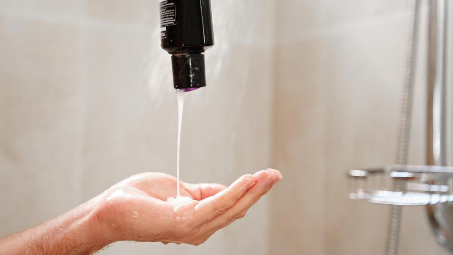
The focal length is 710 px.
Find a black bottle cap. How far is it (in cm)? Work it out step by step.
Position in the image: (188, 70)
Endpoints: (186, 53), (190, 88)
Apparent size = sqrt((190 - 186)^2 + (88 - 53)^2) = 35 px
True size ≈ 3.3 cm
Distance = focal length * true size / apparent size = 710 * 3.3 / 35 = 66.9 cm
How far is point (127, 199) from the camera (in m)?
0.699
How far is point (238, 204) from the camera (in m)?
0.666
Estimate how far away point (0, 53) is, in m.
0.948
